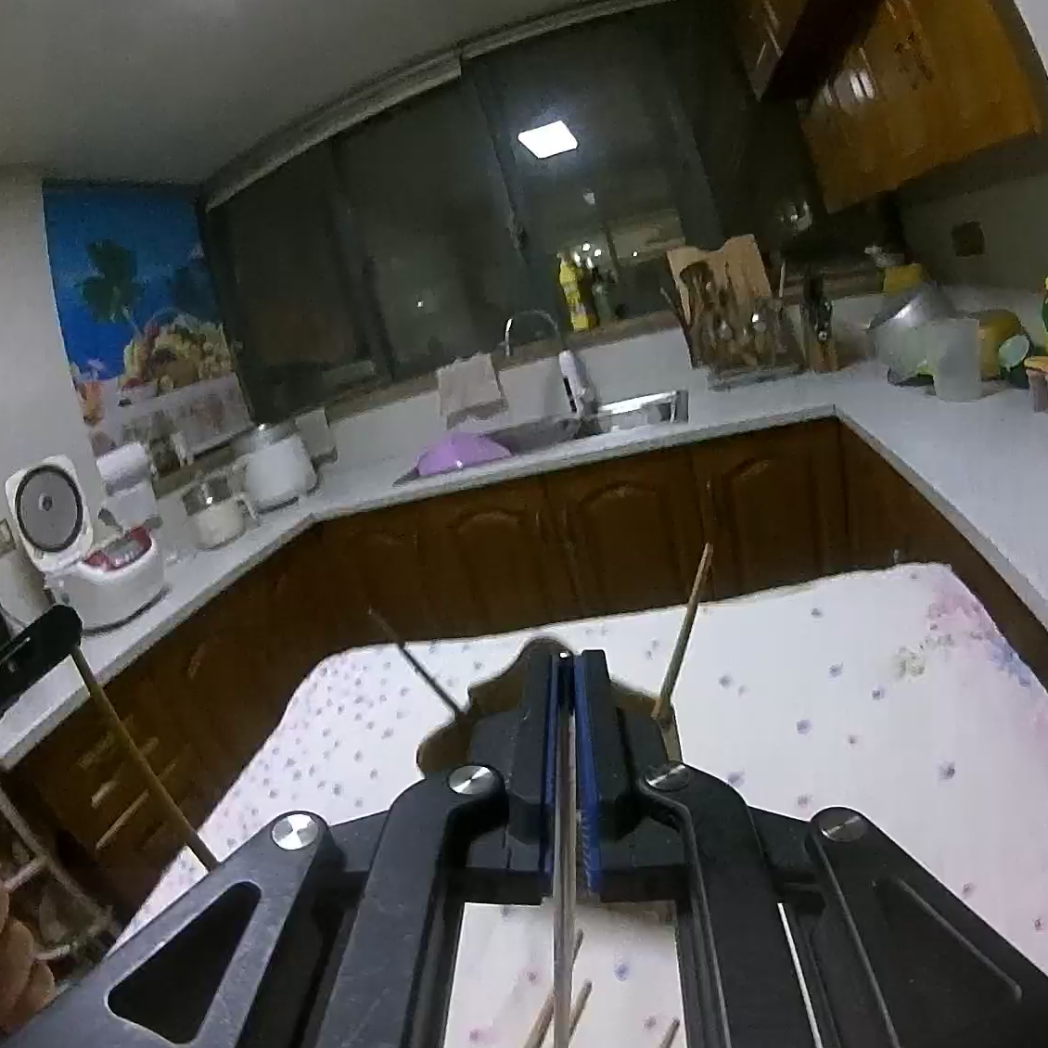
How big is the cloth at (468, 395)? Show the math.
Actual size ~ 20.1 cm
Edge pixels: (458, 361), (475, 417)
Size in the image = sqrt((475 - 458)**2 + (417 - 361)**2) = 59 px
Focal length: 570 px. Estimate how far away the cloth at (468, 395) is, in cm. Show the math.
Distance from the camera = focal length * actual size / size in the image = 570 * 20.1 / 59 = 194.2 cm
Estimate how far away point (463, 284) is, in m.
1.960
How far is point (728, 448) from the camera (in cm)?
126.4
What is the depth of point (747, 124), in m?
1.529
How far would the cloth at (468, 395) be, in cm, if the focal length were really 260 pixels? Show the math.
Distance from the camera = focal length * actual size / size in the image = 260 * 20.1 / 59 = 88.6 cm
